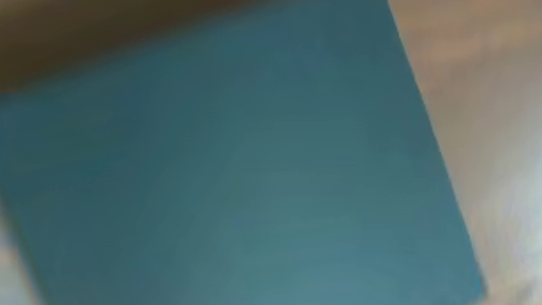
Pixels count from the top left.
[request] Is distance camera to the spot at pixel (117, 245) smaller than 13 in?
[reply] yes
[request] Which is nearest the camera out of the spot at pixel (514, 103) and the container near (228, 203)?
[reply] Closer: the container near (228, 203)
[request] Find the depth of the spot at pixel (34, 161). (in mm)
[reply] About 223 mm from the camera.
